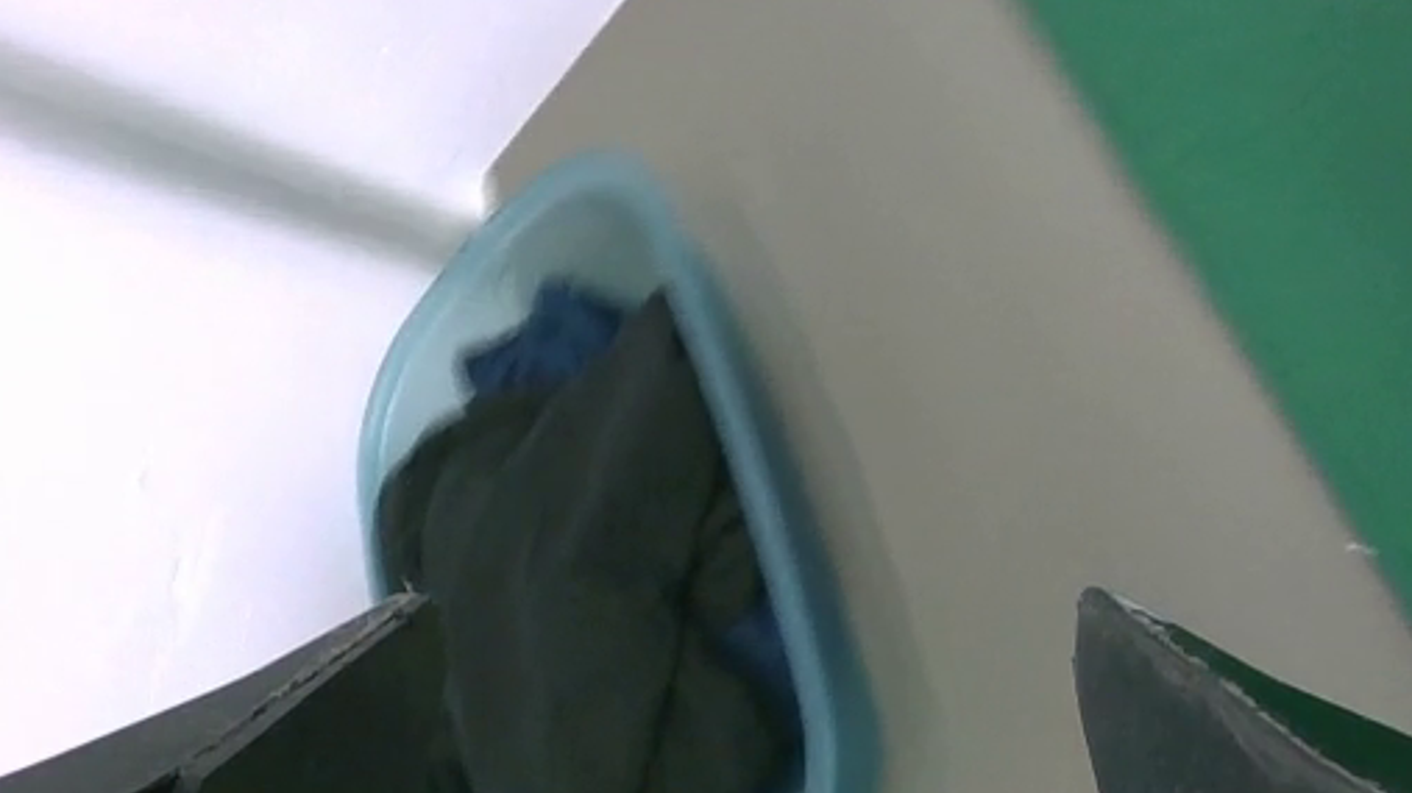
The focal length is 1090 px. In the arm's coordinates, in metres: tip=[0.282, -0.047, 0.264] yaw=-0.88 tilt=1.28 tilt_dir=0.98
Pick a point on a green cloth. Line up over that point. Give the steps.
Green cloth: pixel (1335, 23)
Where the gripper would land: (1322, 711)
Offset right in the image ~ 0.038 m
Offset up in the image ~ 0.209 m
Image right, in the arm's axes = (cos(yaw), sin(yaw)) = (cos(-0.88), sin(-0.88)) = (0.637, -0.771)
Image up, in the arm's axes = (-sin(yaw), cos(yaw)) = (0.771, 0.637)
Move = offset right * image right + offset up * image up = 0.038 * (0.637, -0.771) + 0.209 * (0.771, 0.637) = (0.185, 0.104) m
Target = tip + move = (0.282, -0.047) + (0.185, 0.104) = (0.467, 0.057) m
Length of the move = sqrt(0.185**2 + 0.104**2) = 0.212 m
Lined up already (within 0.02 m)? 0.212 >= 0.02, so no
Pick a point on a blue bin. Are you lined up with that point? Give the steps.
Blue bin: pixel (594, 221)
Where the gripper would land: (1322, 711)
Offset right in the image ~ -0.273 m
Offset up in the image ~ 0.240 m
Image right, in the arm's axes = (cos(yaw), sin(yaw)) = (cos(-0.88), sin(-0.88)) = (0.637, -0.771)
Image up, in the arm's axes = (-sin(yaw), cos(yaw)) = (0.771, 0.637)
Move = offset right * image right + offset up * image up = -0.273 * (0.637, -0.771) + 0.240 * (0.771, 0.637) = (0.011, 0.363) m
Target = tip + move = (0.282, -0.047) + (0.011, 0.363) = (0.293, 0.316) m
Length of the move = sqrt(0.011**2 + 0.363**2) = 0.363 m
Lined up (within 0.02 m)? 0.363 >= 0.02, so no
